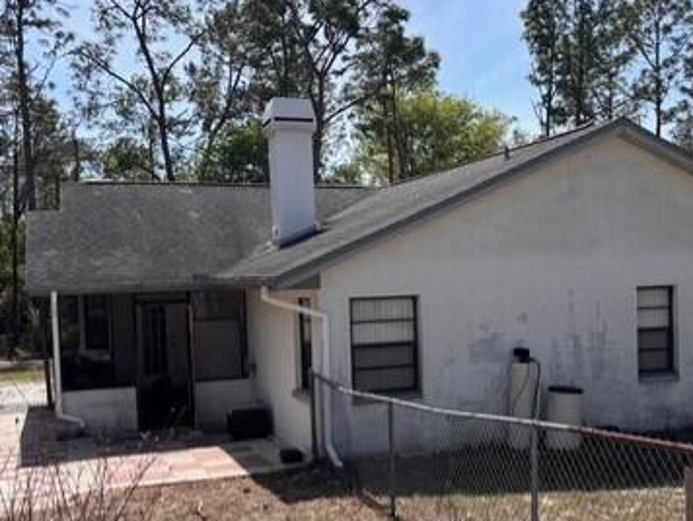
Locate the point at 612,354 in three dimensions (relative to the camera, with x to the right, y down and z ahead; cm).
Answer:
(377, 134, 1222)

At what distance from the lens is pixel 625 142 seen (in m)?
12.3

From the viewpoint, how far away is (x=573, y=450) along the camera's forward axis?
11355mm

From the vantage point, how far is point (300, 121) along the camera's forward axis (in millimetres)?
14957

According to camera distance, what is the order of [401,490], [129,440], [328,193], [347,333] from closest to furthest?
[401,490] → [347,333] → [129,440] → [328,193]

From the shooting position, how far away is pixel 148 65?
1503 inches

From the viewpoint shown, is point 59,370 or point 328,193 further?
point 328,193

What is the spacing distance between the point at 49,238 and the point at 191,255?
7.53 ft

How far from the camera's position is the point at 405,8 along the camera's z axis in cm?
3769

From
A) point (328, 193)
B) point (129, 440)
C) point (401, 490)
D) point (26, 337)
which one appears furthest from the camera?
point (26, 337)

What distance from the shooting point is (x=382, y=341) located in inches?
452

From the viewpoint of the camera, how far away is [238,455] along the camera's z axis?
11988mm

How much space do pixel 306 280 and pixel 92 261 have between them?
473 centimetres

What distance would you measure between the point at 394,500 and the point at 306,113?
8.21 m

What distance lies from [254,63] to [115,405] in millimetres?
25806

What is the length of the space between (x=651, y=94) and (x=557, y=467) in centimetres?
3721

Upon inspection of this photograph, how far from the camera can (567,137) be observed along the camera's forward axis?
1234cm

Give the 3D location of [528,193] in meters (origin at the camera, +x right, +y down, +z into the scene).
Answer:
(2.48, -0.92, 11.93)

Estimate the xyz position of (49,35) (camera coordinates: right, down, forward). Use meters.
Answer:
(-11.57, -8.82, 37.12)

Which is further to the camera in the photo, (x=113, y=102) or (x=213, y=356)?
(x=113, y=102)

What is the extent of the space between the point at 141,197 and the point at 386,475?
916 cm

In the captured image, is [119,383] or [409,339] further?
[119,383]

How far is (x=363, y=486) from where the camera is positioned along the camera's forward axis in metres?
9.81
